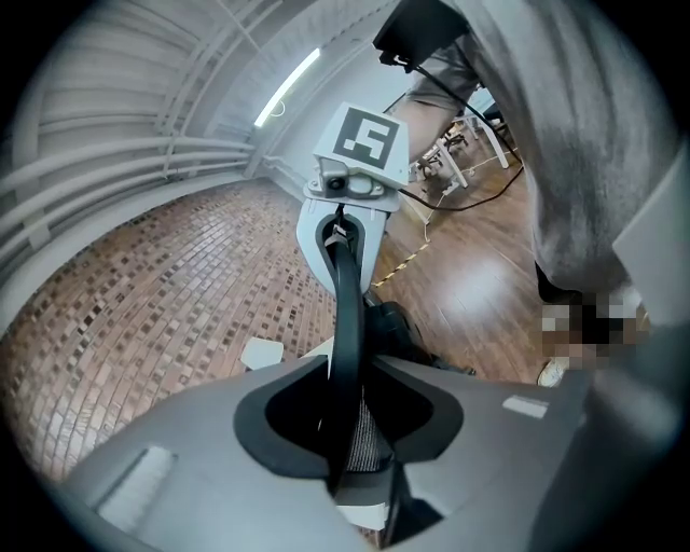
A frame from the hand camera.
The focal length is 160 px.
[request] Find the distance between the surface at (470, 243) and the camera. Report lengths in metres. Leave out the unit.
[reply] 1.20
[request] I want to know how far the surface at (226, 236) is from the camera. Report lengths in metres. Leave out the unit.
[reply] 1.23
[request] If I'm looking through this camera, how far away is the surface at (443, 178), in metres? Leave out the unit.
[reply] 1.99
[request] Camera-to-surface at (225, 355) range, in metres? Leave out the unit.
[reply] 0.71
